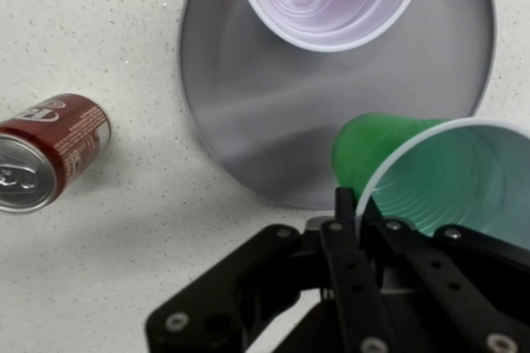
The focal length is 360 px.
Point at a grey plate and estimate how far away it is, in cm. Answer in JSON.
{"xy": [275, 94], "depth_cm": 31.4}
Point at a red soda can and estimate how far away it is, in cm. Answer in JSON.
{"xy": [31, 152], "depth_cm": 21.1}
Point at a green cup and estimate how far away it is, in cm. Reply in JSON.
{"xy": [465, 172], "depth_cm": 20.0}
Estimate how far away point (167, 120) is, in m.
0.32
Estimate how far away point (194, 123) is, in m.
0.30
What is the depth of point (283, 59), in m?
0.30
